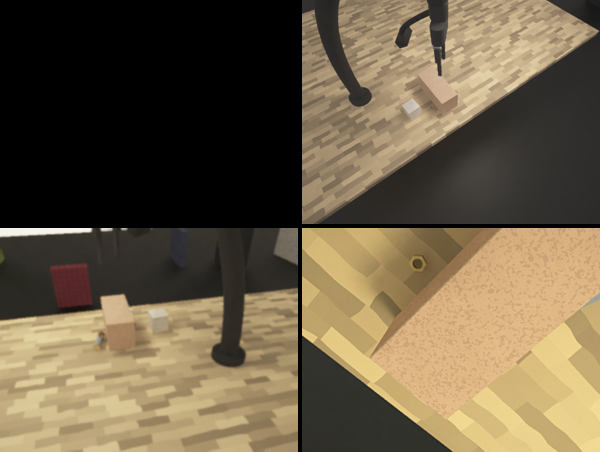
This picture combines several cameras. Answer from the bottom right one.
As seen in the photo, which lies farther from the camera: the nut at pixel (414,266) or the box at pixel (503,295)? nut
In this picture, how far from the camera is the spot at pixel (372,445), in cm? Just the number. 120.0
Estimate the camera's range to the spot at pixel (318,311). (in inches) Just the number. 12.6
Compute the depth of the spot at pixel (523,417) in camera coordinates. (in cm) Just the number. 35.5
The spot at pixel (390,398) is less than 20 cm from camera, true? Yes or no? no
